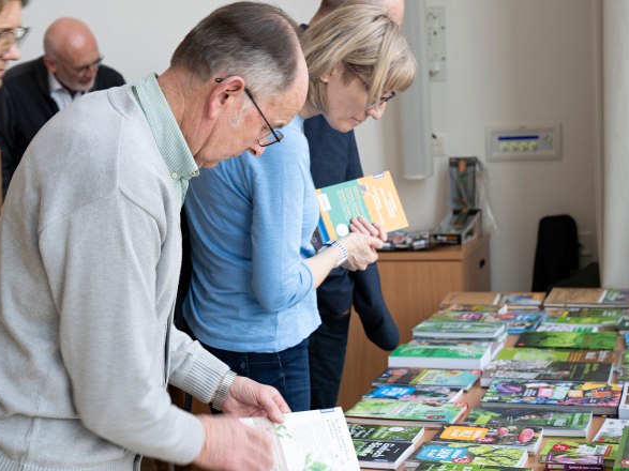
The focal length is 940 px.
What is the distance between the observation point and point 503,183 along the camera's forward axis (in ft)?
14.7

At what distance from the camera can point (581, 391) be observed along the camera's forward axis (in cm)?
213

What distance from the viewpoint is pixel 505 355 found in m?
2.49

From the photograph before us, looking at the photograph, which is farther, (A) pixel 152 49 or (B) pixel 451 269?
(A) pixel 152 49

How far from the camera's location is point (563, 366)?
2.34 meters

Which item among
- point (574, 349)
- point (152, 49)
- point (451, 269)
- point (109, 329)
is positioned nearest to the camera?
point (109, 329)

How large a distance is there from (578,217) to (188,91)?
134 inches

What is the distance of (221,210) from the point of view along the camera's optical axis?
6.41 feet

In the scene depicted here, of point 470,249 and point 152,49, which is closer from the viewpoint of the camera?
point 470,249

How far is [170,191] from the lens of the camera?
124 centimetres

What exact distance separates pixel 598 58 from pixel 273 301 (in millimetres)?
2127

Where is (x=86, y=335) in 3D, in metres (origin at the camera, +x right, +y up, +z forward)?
(-0.28, -0.12, 1.17)

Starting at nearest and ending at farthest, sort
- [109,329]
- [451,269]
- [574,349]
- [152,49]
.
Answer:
[109,329], [574,349], [451,269], [152,49]

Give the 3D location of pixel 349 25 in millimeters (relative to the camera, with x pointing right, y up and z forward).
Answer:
(79, 472, 2104)

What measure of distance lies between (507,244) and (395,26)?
2.54 meters

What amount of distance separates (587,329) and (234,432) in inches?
67.2

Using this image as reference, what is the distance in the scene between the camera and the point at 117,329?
3.83 ft

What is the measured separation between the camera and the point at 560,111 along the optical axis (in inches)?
172

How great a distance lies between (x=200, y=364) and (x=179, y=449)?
380mm

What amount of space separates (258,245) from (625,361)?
41.7 inches

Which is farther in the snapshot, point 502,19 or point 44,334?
point 502,19

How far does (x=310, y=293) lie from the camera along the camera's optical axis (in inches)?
85.4

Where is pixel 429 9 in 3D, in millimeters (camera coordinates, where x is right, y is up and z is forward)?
(547, 1080, 4469)
